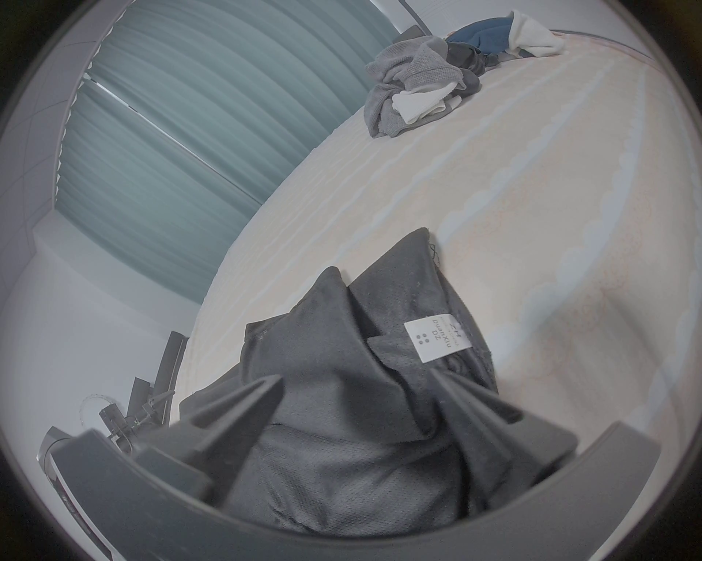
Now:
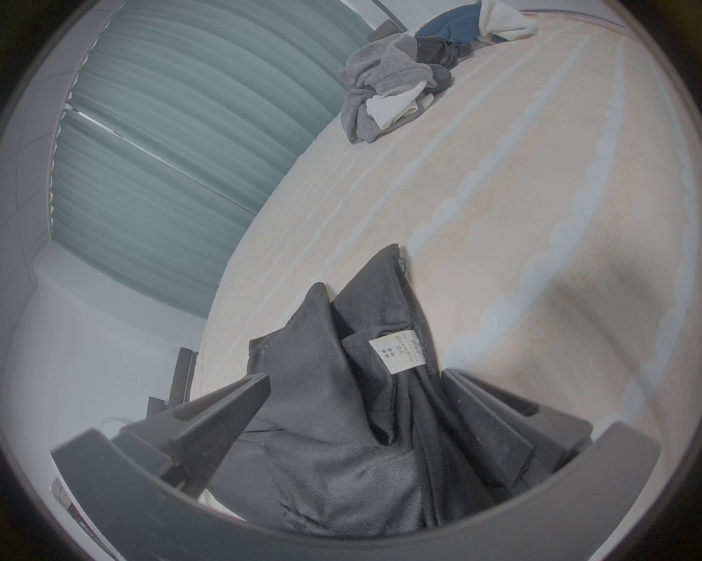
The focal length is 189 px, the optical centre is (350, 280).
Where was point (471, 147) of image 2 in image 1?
[501, 146]
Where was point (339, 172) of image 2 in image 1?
[357, 163]
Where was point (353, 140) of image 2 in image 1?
[374, 134]
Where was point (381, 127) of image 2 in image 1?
[406, 122]
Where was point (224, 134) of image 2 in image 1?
[240, 120]
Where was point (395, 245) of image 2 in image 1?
[425, 230]
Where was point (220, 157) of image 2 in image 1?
[233, 142]
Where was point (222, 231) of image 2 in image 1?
[226, 216]
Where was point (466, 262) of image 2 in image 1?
[501, 252]
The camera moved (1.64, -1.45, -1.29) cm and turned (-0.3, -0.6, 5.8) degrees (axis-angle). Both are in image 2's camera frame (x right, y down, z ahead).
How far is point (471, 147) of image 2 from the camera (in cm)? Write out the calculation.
Match in image 1: (501, 146)
Lens distortion: too large to triangulate
Depth ≈ 12.9 cm
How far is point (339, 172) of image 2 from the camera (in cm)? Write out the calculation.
Match in image 1: (357, 163)
Lens distortion: too large to triangulate
Depth ≈ 32.1 cm
